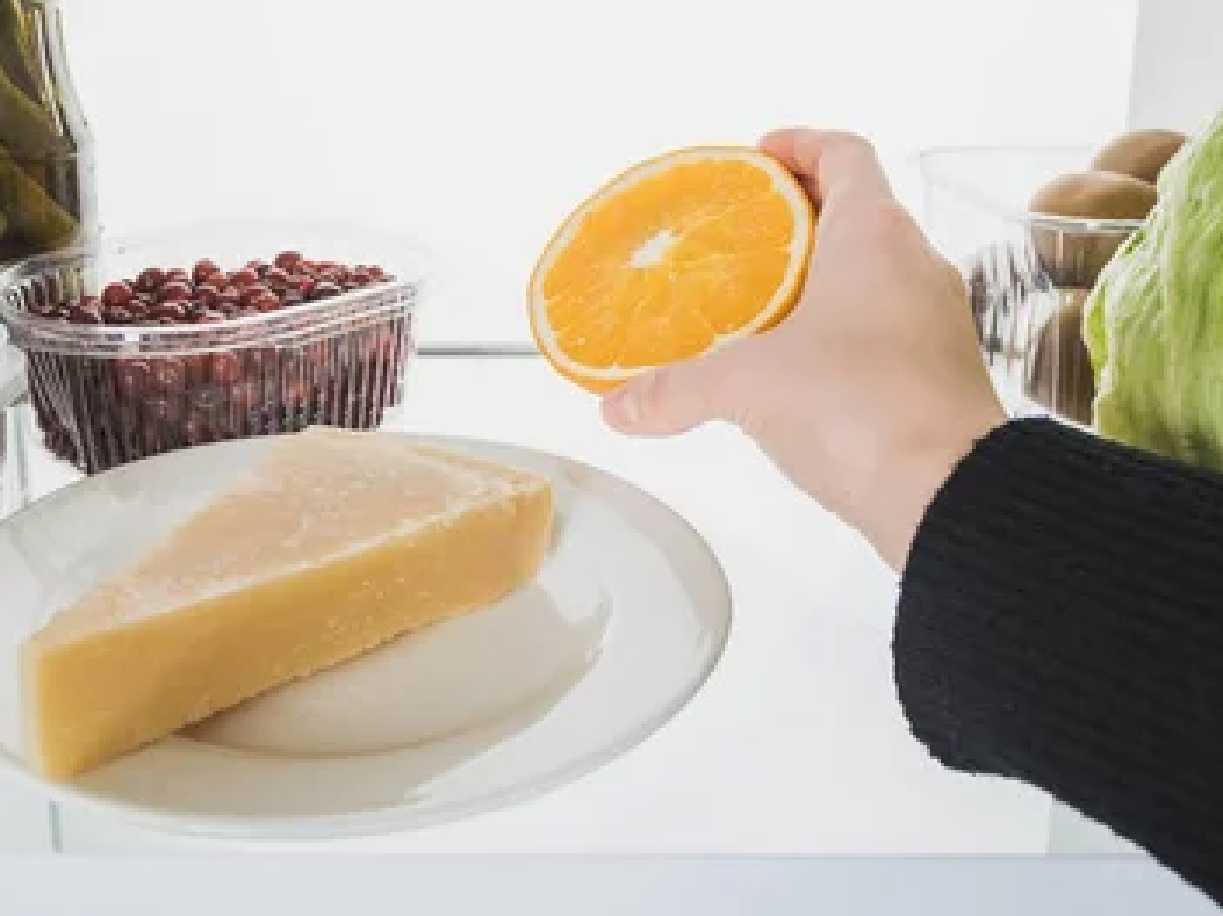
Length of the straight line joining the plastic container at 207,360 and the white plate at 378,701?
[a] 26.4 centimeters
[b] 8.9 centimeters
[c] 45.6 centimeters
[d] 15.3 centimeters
[d] 15.3 centimeters

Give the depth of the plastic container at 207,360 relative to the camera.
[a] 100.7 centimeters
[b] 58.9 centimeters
[b] 58.9 centimeters

